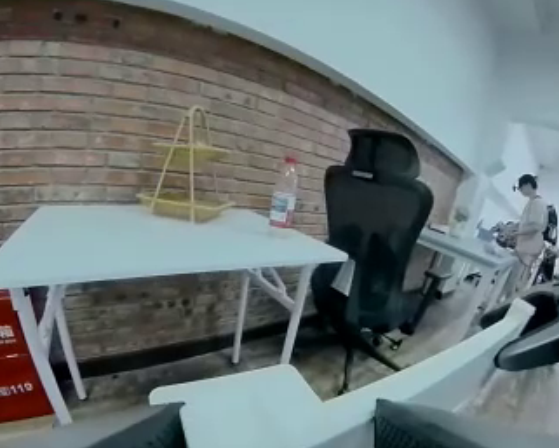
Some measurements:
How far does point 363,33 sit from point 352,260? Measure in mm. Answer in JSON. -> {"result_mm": 1061}
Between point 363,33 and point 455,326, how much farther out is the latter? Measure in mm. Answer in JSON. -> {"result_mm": 853}
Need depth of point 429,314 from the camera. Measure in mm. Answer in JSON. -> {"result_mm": 2138}
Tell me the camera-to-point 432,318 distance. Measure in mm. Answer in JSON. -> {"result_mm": 2090}
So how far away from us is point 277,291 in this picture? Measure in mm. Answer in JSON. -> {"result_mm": 906}
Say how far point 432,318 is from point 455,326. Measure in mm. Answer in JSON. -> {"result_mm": 222}
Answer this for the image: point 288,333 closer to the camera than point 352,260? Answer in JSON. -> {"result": true}
